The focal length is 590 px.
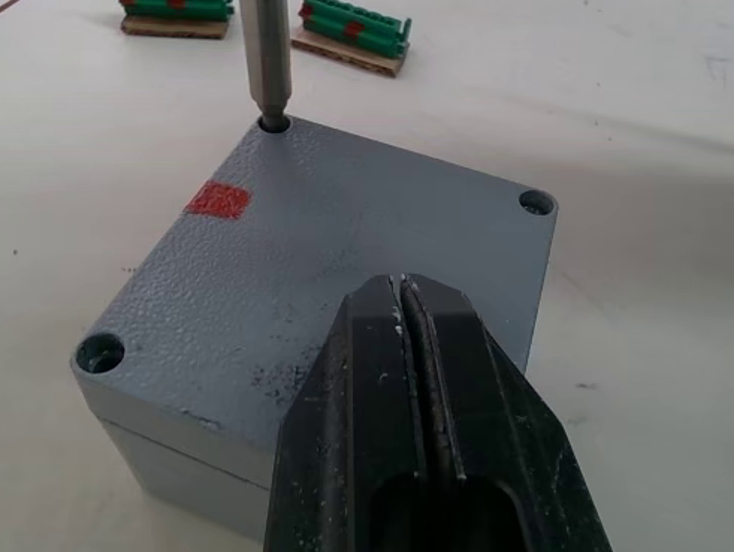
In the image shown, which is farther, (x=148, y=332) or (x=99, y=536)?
(x=99, y=536)

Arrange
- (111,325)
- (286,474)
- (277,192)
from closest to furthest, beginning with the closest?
(286,474) < (111,325) < (277,192)

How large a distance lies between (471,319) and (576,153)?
0.581 feet

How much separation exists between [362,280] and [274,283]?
1.6 centimetres

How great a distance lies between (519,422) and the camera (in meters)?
0.066

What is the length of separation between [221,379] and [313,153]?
0.055m

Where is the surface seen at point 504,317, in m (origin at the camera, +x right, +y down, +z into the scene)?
(0.025, 0.007, 0.108)

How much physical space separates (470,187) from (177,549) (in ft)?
0.334

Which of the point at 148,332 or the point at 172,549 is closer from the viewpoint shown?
the point at 148,332

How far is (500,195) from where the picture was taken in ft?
0.416

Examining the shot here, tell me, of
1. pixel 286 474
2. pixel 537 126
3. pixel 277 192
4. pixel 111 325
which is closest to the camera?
pixel 286 474

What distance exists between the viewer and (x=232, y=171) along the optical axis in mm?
123

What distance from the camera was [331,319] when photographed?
0.102 meters

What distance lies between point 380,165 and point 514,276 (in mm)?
38

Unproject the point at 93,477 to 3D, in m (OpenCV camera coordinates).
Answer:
(-0.064, 0.047, 0.137)

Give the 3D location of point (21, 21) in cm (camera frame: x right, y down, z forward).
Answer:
(-15.1, -11.1, 24.4)

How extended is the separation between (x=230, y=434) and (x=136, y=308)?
0.028m

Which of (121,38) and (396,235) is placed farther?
(121,38)

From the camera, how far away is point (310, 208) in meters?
0.119

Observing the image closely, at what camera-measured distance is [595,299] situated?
18.8cm

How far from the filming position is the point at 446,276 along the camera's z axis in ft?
0.368

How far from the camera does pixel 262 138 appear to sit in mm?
129

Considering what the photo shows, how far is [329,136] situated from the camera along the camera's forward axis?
0.132 m
